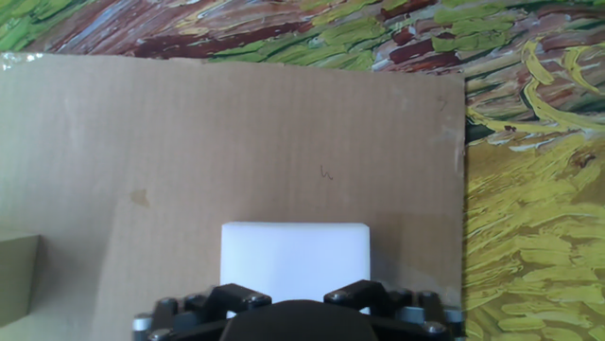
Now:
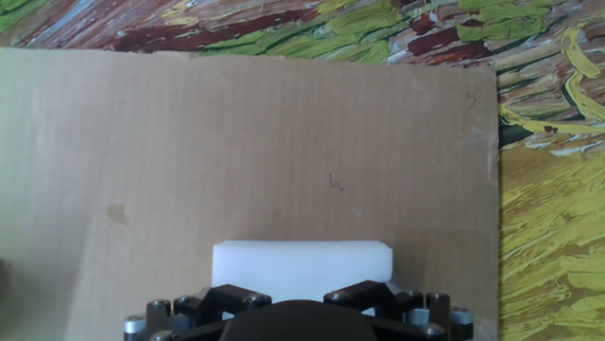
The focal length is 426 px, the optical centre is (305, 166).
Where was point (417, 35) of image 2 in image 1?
[397, 46]
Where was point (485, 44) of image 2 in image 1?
[456, 54]
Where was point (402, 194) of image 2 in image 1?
[382, 183]
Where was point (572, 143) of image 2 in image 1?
[528, 140]
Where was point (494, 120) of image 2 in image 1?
[462, 120]
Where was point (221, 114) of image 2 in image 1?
[228, 113]
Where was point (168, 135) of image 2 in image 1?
[183, 131]
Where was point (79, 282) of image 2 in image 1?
[108, 256]
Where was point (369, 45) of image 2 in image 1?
[356, 54]
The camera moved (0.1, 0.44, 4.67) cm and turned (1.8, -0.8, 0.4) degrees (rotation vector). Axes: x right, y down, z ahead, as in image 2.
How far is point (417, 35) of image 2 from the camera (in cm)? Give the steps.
In image 1: (397, 46)
Lens distortion: small
Corrected for the turn = (397, 46) rotated by (-1.8, 0.8, -0.4) degrees = (402, 59)
Parallax in y = 59 - 35 = 24 px
Pixels from centre = 59 - 166 = -107 px
Depth = (focal length * move down - pixels from centre * move ahead) / parallax = (426 * 0.44 - (-107) * 4.67) / 24 = (187.44 - (-499.69)) / 24 = 687.13 / 24 = 28.6 cm
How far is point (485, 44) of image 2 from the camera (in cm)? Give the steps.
In image 1: (456, 54)
Lens distortion: small
Corrected for the turn = (456, 54) rotated by (-1.8, 0.8, -0.4) degrees = (461, 67)
Parallax in x = 461 - 485 = -24 px
Pixels from centre = 461 - 305 = 156 px
Depth = (focal length * move right - pixels from centre * move ahead) / parallax = (426 * 0.1 - 156 * 4.67) / (-24) = (42.6 - 728.52) / (-24) = -685.92 / (-24) = 28.6 cm
